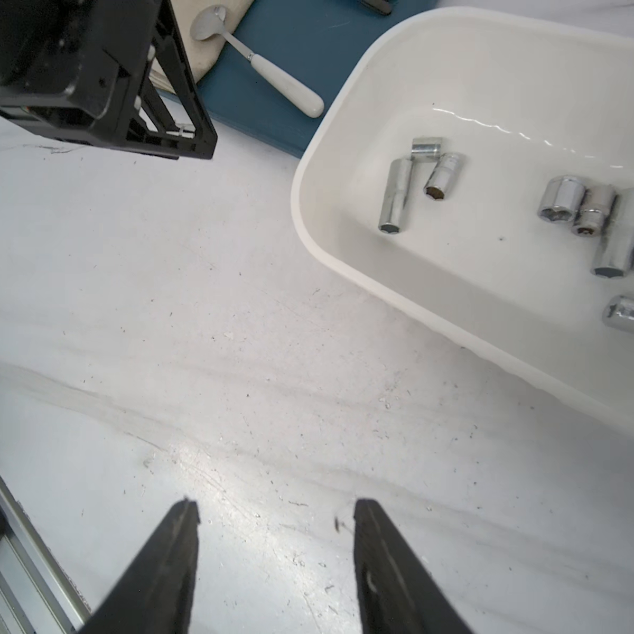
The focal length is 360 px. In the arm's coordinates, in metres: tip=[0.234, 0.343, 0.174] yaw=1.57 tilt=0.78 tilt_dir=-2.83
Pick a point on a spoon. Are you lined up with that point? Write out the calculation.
Spoon: at (210, 22)
Where the gripper would land if lowered vertically: (346, 461)
Offset right in the image ~ -0.111 m
Offset up in the image ~ 0.368 m
Image right, in the arm's axes = (cos(yaw), sin(yaw)) = (cos(1.57), sin(1.57)) = (0.001, 1.000)
Image up, in the arm's axes = (-sin(yaw), cos(yaw)) = (-1.000, 0.001)
Move = offset right * image right + offset up * image up = -0.111 * (0.001, 1.000) + 0.368 * (-1.000, 0.001) = (-0.368, -0.111) m
Goal = tip + move = (0.234, 0.343) + (-0.368, -0.111) = (-0.134, 0.232) m
Length of the move = sqrt((-0.368)**2 + (-0.111)**2) = 0.384 m
Lined up (within 0.02 m)? 0.384 >= 0.02, so no
